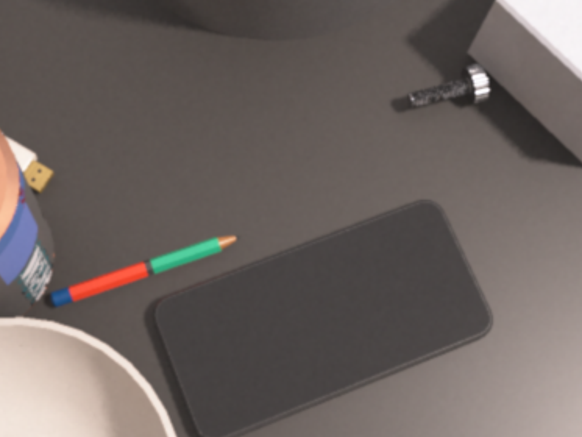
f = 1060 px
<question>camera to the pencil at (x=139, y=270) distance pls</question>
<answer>19.6 inches</answer>
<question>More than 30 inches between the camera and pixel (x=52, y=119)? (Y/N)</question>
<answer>N</answer>
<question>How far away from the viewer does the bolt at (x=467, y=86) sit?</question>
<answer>21.0 inches</answer>
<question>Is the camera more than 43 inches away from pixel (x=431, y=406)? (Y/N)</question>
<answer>N</answer>
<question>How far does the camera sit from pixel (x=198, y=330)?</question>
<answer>19.3 inches</answer>
